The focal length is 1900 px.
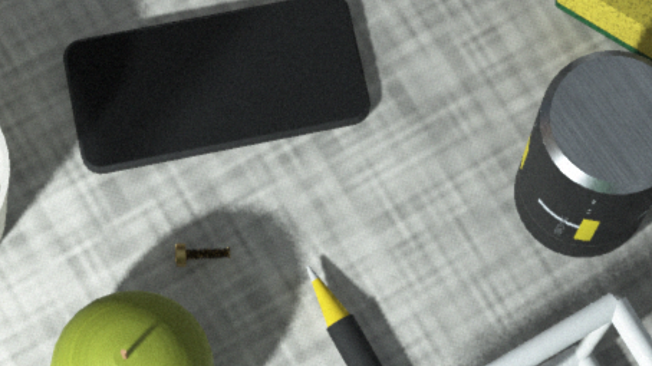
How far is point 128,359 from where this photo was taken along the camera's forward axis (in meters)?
0.844

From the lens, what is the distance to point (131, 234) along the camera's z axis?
0.930 meters

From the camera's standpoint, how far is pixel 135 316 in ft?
2.800

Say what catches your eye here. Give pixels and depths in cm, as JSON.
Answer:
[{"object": "bolt", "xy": [198, 254], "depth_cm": 92.0}, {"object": "can", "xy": [601, 152], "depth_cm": 81.5}]

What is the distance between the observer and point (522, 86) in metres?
0.952

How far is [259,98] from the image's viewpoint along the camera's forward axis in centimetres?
94.1

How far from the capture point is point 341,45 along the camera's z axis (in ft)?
3.115
